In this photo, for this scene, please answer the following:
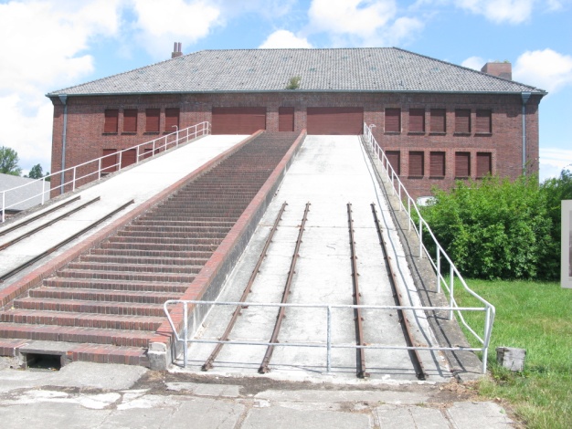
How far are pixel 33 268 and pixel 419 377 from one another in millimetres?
8540

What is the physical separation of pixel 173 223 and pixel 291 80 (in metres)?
21.5

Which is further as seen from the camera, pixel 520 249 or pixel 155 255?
pixel 520 249

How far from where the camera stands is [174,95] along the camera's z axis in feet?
109

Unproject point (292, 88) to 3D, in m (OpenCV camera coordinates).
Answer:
(0.43, -7.99, 32.66)

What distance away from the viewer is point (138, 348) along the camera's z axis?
25.7ft

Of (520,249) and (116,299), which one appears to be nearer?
(116,299)

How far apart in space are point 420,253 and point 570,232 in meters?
5.41

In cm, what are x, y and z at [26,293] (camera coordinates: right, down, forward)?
(-483, 147, 961)

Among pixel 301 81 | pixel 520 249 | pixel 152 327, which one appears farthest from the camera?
pixel 301 81

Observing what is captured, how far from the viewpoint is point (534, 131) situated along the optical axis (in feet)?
101

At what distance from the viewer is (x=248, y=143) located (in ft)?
85.5

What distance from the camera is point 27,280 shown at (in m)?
9.71

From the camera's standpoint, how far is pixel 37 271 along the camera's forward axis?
10.1 meters

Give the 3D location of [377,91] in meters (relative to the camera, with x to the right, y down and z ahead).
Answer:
(5.61, -7.51, 31.62)

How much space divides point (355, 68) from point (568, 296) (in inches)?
1008

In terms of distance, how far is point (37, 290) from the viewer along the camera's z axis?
963 centimetres

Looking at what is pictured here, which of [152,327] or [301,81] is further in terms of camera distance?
[301,81]

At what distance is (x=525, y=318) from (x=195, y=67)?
3136 cm

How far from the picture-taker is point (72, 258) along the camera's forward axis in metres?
11.0

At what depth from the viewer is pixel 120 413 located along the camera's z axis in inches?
229

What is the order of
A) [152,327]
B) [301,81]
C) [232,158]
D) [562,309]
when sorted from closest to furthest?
[152,327]
[562,309]
[232,158]
[301,81]

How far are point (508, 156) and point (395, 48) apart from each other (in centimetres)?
1262
